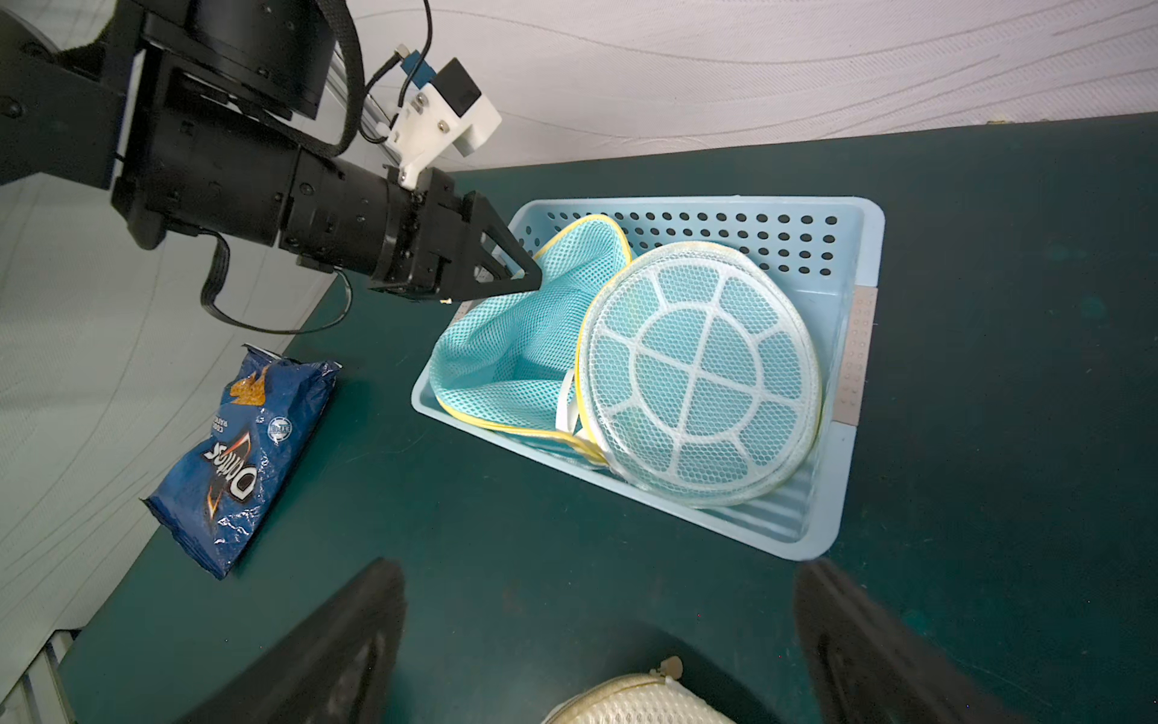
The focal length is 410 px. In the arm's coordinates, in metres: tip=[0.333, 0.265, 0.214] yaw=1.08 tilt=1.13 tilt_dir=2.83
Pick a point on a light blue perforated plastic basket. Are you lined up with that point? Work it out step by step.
Light blue perforated plastic basket: at (814, 239)
Spot straight below the gripper: (713, 640)
Gap right in the image ~ 0.121 m
Gap up in the image ~ 0.236 m
Image right, in the arm's axes = (cos(yaw), sin(yaw)) = (cos(1.08), sin(1.08)) = (0.471, 0.882)
Image up, in the arm's axes = (-sin(yaw), cos(yaw)) = (-0.882, 0.471)
Move = gap right * image right + gap up * image up = 0.121 * (0.471, 0.882) + 0.236 * (-0.882, 0.471) = (-0.151, 0.218) m
Target = tip + move = (0.333, 0.265) + (-0.151, 0.218) = (0.182, 0.483) m
Distance to move = sqrt((-0.151)**2 + 0.218**2) = 0.265 m
Lined up (within 0.02 m)? 0.265 >= 0.02, so no
